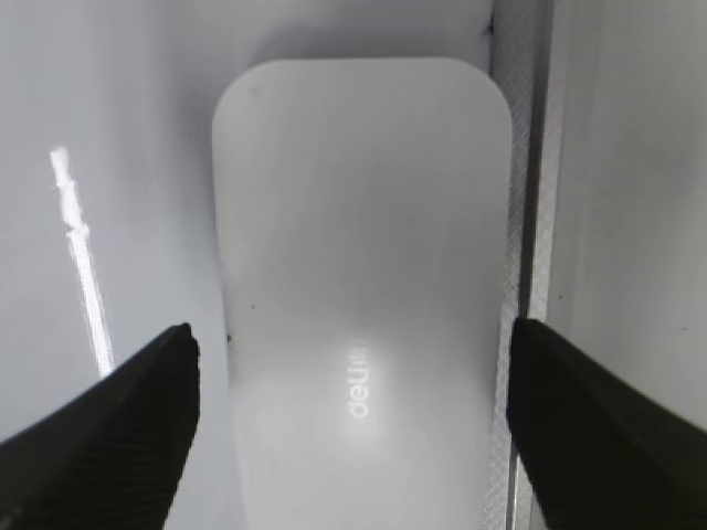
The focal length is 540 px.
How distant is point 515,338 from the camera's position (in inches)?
4.41

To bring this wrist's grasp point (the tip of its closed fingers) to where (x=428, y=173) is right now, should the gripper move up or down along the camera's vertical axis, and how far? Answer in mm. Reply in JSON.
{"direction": "up", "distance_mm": 40}

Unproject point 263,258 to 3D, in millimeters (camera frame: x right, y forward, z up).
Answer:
(-21, 123, -3)

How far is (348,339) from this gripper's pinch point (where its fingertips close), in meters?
0.006

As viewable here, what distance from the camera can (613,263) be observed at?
153mm

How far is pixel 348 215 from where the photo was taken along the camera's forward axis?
0.118 meters

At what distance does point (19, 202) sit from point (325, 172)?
0.103m

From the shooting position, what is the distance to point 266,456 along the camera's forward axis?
0.138 m

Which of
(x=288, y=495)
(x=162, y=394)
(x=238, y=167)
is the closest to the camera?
(x=162, y=394)

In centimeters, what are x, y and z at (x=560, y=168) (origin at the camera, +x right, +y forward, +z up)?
(5.5, 14.5, 2.0)

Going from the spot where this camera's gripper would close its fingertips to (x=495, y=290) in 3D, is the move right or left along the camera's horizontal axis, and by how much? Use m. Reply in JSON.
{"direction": "right", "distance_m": 0.032}

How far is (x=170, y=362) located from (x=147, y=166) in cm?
7.2

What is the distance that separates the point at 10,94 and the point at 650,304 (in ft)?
0.621

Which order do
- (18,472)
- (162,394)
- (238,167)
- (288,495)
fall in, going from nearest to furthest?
(18,472) → (162,394) → (238,167) → (288,495)

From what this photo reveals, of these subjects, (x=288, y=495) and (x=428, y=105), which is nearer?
(x=428, y=105)

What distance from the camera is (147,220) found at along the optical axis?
160mm

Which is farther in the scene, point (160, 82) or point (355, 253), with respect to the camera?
point (160, 82)

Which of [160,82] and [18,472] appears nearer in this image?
[18,472]

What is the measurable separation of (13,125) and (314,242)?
0.099 meters

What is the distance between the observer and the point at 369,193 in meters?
0.117

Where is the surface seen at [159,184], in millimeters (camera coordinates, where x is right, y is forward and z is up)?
(-56, 156, 17)

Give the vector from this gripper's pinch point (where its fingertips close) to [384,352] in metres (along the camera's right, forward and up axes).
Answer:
(0.008, 0.005, 0.000)

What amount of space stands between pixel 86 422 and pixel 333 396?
6.2 centimetres

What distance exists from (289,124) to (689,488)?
9.2cm

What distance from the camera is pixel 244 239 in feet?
0.404

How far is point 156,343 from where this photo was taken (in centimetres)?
10.5

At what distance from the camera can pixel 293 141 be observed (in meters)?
0.117
